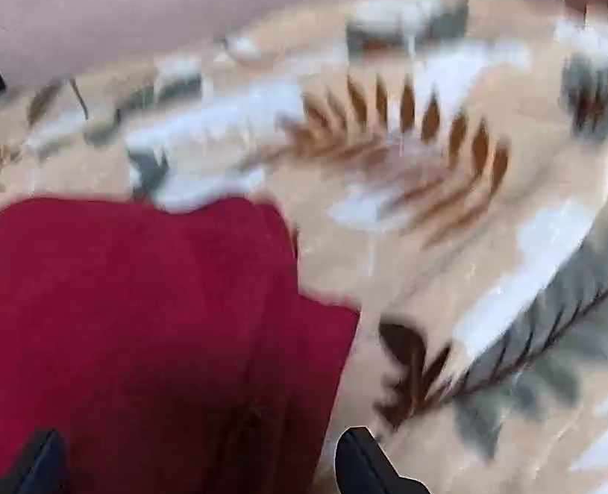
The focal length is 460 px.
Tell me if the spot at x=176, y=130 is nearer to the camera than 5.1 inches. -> No
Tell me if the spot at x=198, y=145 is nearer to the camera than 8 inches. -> No
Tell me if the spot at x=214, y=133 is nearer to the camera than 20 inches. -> Yes
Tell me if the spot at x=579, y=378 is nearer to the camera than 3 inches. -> No
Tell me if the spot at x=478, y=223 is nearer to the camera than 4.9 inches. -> No
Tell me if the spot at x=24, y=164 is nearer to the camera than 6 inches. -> No
